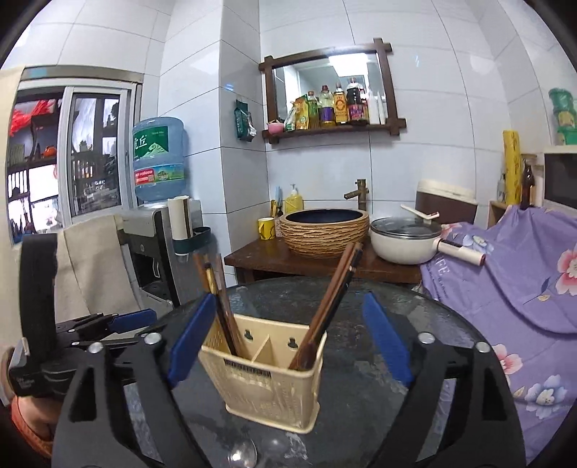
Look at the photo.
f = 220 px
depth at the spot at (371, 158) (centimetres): 103.6
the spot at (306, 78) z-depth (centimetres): 104.4
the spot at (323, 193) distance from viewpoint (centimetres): 118.8
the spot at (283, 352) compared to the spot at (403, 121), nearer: spot at (283, 352)
